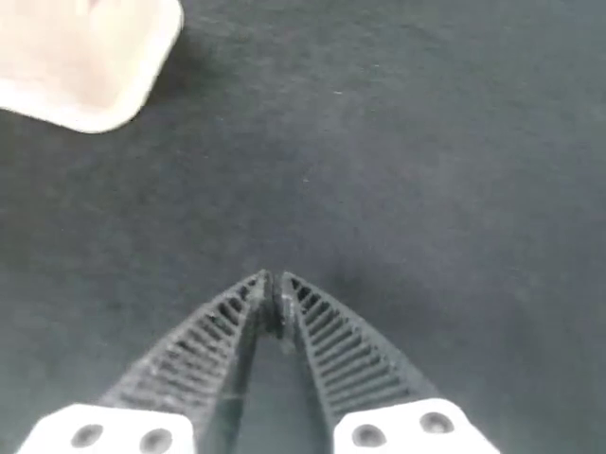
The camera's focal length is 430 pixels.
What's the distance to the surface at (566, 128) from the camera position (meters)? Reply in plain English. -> The surface at (566, 128) has a depth from the camera of 0.174 meters.
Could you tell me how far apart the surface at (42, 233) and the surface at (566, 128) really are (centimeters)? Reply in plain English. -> The segment joining the surface at (42, 233) and the surface at (566, 128) has a length of 20.5 centimeters.
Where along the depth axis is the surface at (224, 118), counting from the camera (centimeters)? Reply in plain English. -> The camera sees the surface at (224, 118) at a depth of 16.9 centimeters.
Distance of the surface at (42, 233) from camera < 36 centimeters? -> yes
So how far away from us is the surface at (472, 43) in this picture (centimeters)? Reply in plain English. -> Relative to the camera, the surface at (472, 43) sits at a depth of 18.5 centimeters.
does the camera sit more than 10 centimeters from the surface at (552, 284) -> yes
